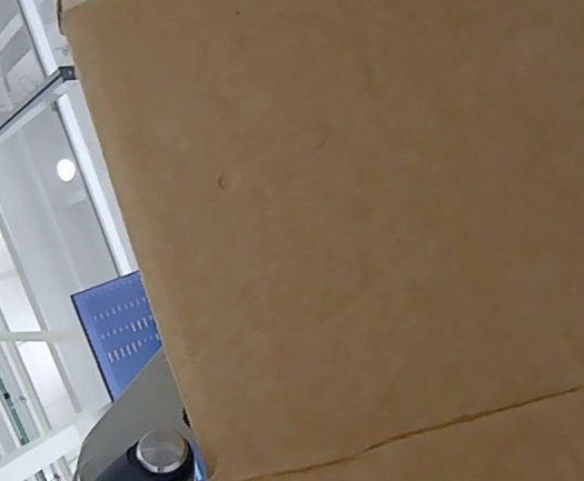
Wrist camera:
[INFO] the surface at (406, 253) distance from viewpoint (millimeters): 121
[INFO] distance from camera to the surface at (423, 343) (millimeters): 118
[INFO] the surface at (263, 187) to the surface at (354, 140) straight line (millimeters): 24
